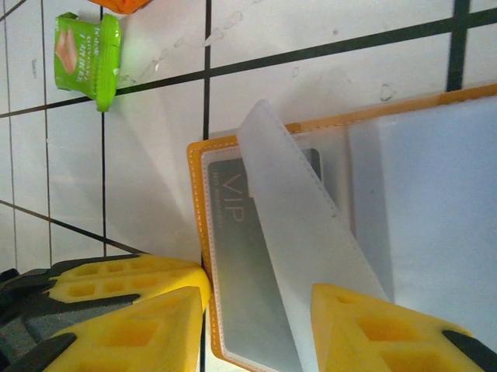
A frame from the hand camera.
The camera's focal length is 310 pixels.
In end-effector terms, how much left/right and up/down until the tool tip points at the snack packet at column 87, row 46?
100mm left / 68mm up
Distance of the snack packet at column 87, row 46 from the lens?
183mm
